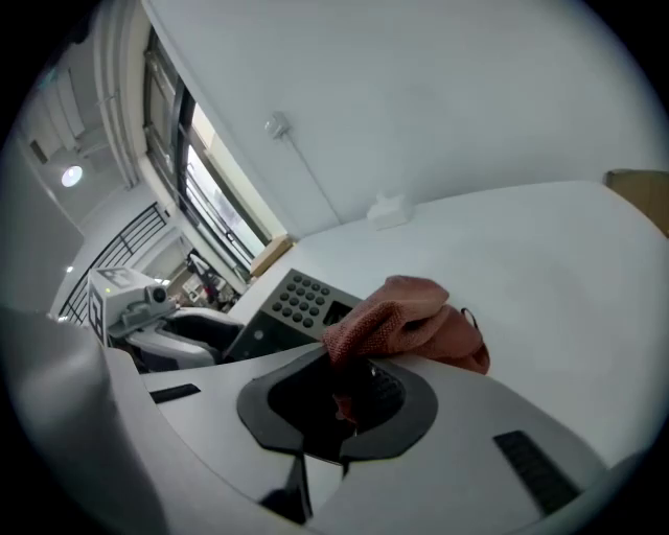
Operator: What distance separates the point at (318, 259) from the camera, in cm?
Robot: 50.6 cm
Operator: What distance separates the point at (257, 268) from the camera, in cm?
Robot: 81.3 cm
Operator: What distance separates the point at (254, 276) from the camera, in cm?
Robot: 82.2 cm
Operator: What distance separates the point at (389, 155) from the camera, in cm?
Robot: 41.8 cm
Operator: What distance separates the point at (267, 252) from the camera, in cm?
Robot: 89.8 cm
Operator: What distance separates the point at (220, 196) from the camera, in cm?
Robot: 159.5 cm
